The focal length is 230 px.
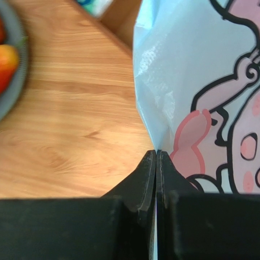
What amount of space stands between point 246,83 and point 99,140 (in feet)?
0.646

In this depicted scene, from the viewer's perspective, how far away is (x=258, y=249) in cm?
2.8

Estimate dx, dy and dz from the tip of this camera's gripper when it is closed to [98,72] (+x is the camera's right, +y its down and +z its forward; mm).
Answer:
(-59, -94, 175)

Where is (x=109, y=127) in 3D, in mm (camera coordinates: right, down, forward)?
(-27, -4, 318)

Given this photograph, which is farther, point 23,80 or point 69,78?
point 23,80

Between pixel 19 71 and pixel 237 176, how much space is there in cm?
31.9

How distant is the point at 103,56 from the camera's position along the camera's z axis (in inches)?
12.61

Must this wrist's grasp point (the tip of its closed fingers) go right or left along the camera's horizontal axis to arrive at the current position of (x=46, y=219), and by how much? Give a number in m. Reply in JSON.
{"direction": "left", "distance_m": 0.028}

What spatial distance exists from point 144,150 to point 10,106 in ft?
0.667

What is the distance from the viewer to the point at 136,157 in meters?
0.304

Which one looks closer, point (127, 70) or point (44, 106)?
point (127, 70)

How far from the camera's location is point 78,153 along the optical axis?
33.4cm

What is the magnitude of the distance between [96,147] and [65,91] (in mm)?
92

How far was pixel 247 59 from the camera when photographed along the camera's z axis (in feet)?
0.798

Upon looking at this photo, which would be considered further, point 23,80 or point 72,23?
point 23,80

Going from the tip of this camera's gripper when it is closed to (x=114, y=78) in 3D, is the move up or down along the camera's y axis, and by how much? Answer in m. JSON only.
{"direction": "up", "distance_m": 0.086}

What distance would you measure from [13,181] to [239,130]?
0.332 m

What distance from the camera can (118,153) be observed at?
313 mm

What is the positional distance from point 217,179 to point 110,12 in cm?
23.2

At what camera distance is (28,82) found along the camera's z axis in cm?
36.4

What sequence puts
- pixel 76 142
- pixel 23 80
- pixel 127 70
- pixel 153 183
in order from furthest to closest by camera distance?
pixel 23 80 > pixel 76 142 > pixel 127 70 > pixel 153 183

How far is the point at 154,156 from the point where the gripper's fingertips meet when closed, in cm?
1.5

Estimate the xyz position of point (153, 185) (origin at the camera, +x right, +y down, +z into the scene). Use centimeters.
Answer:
(1.0, 2.2, 9.3)

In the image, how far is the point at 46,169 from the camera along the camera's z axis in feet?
1.156

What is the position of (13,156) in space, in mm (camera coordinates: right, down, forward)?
(-176, 40, 374)

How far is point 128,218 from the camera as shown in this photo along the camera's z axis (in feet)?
0.138

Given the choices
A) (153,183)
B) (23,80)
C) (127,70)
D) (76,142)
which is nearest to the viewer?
(153,183)
